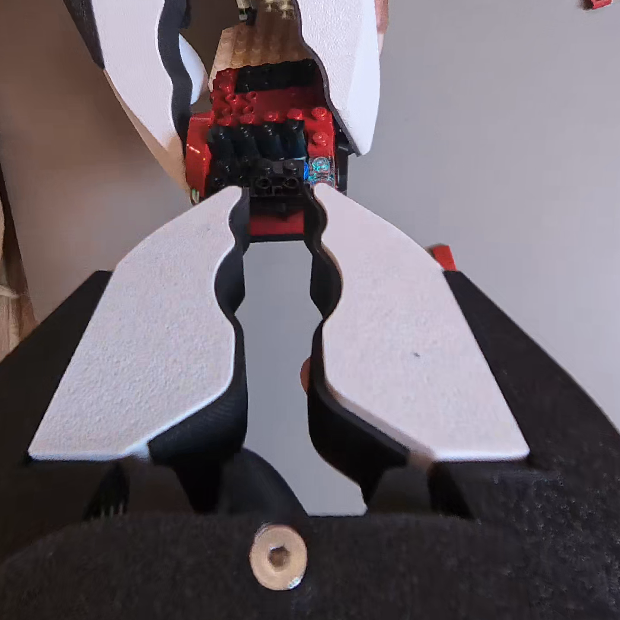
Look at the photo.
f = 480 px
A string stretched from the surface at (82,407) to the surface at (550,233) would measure 22.4 cm.
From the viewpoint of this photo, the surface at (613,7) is 21.3 cm away.
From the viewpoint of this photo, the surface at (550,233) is 23.2 cm away.
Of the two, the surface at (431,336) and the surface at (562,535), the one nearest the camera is the surface at (562,535).
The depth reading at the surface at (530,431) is 7.2 cm.
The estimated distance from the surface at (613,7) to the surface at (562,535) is 25.5 cm.
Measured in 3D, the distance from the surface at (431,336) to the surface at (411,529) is 3.4 cm.
